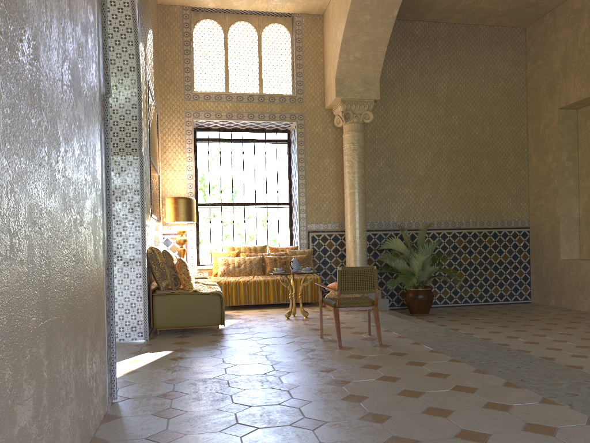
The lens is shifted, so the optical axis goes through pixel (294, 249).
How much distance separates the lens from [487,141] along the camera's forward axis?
50.0 ft

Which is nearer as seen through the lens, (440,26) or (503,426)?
(503,426)

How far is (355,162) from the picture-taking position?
13515 mm

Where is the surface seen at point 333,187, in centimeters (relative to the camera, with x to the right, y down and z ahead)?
(108, -177, 1436)

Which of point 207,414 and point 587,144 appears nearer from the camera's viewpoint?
point 207,414

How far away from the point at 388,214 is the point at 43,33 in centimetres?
1232

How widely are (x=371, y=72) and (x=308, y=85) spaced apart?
6.16ft

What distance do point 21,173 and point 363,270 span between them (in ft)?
18.9

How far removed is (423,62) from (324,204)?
202 inches

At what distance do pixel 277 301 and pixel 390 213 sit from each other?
174 inches

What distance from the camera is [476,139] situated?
15.2m

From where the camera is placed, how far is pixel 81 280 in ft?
12.9

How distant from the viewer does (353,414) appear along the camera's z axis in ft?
15.2

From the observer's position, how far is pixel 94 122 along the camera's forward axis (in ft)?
15.0

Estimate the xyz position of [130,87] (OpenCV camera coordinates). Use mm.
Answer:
(-2736, -2692, 8484)

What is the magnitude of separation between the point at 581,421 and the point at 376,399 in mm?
1773

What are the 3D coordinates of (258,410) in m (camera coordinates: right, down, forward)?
(-0.34, 1.51, 4.79)

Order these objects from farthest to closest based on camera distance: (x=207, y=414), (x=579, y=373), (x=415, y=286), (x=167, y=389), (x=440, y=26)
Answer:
(x=440, y=26), (x=415, y=286), (x=579, y=373), (x=167, y=389), (x=207, y=414)

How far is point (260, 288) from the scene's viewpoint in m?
12.6

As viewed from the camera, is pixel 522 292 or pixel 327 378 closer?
pixel 327 378

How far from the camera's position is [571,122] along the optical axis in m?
14.3

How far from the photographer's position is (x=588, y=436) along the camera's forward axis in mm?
3973

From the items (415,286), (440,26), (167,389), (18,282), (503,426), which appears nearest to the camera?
(18,282)
